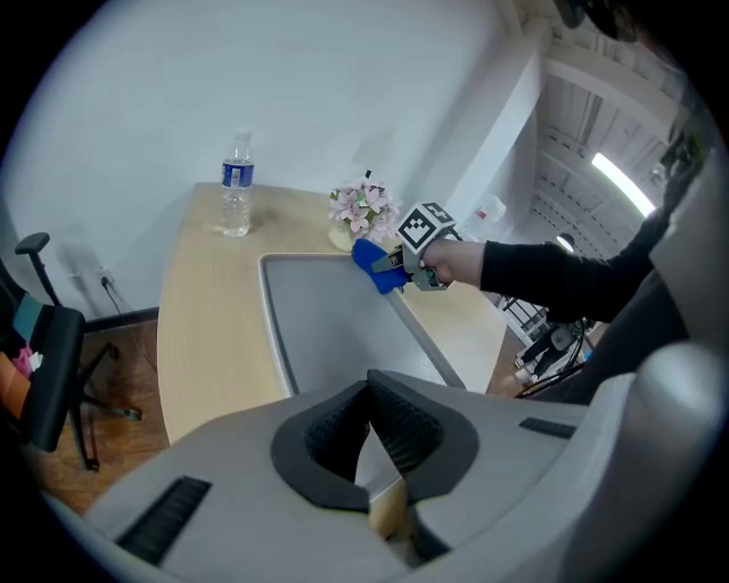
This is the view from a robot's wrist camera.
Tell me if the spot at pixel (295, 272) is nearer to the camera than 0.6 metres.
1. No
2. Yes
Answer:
2.
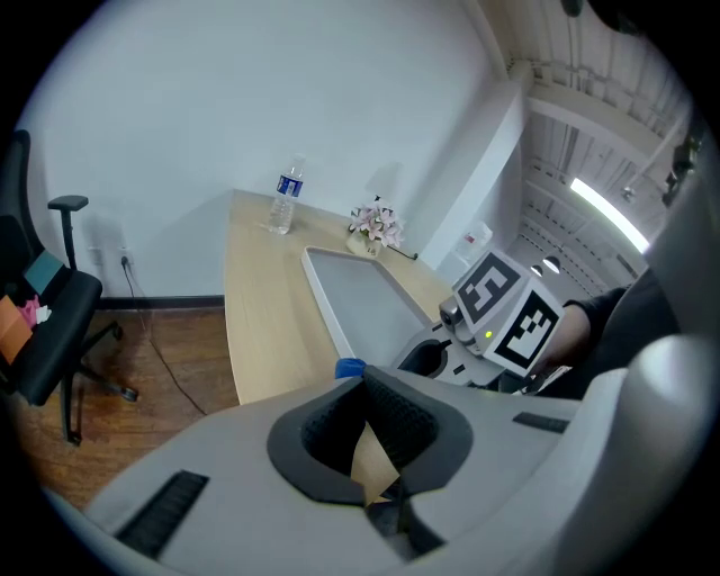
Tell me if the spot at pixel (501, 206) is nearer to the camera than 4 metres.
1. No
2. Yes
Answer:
2.
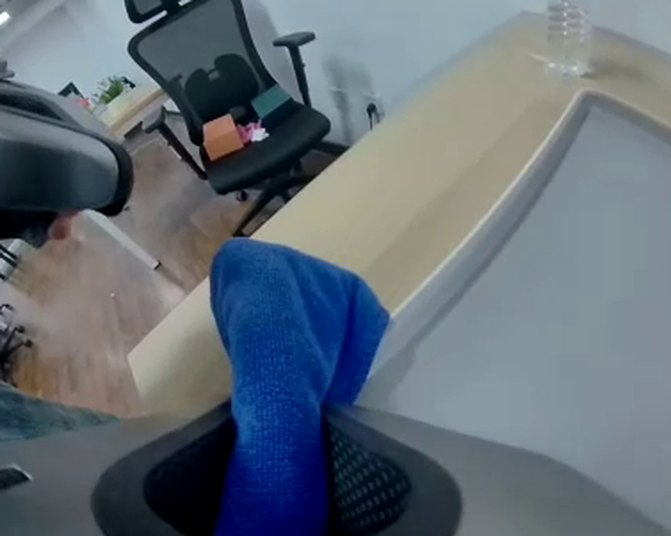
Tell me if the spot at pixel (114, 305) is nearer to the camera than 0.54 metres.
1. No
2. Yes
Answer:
1.
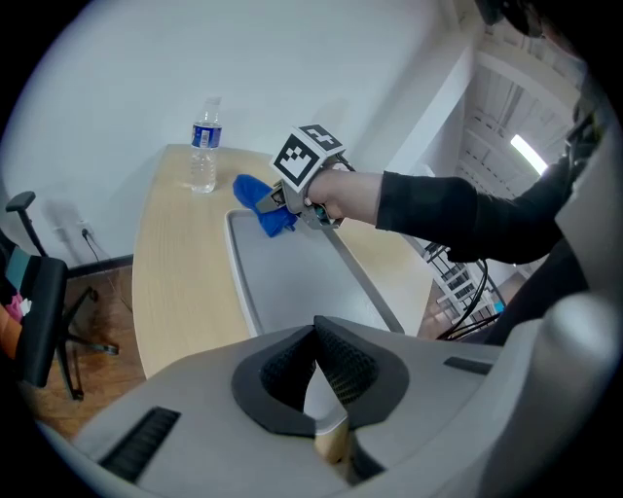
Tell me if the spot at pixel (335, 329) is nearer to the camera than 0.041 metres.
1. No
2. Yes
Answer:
1.
